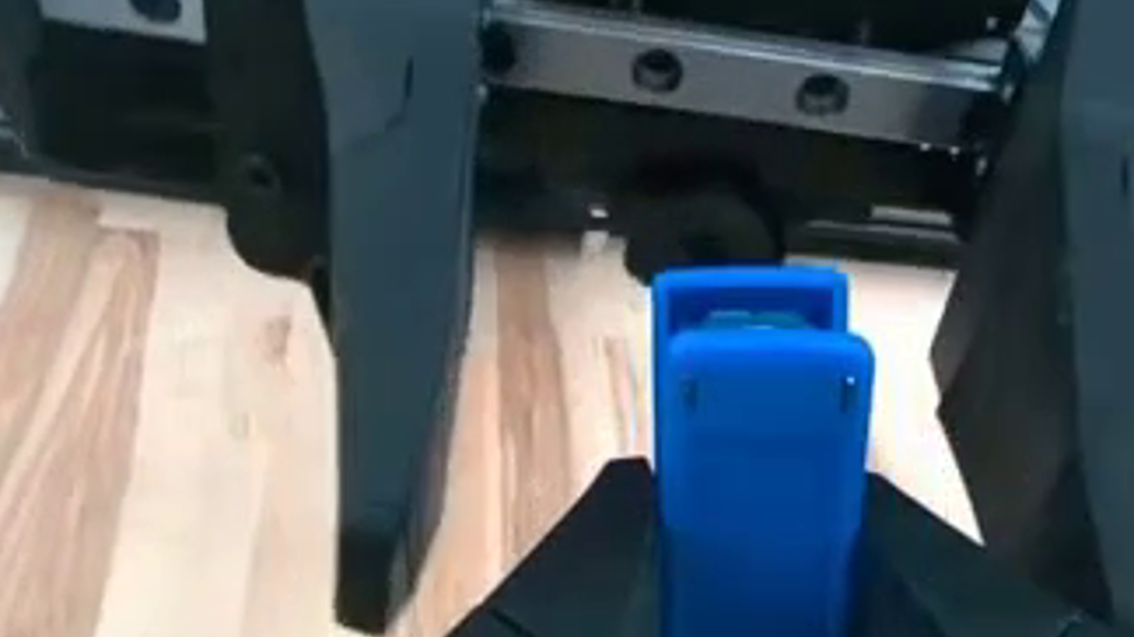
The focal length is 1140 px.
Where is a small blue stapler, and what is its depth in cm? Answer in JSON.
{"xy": [761, 474], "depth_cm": 9.1}
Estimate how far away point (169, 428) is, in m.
0.427
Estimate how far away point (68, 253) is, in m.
0.485
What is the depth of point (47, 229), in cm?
49.3
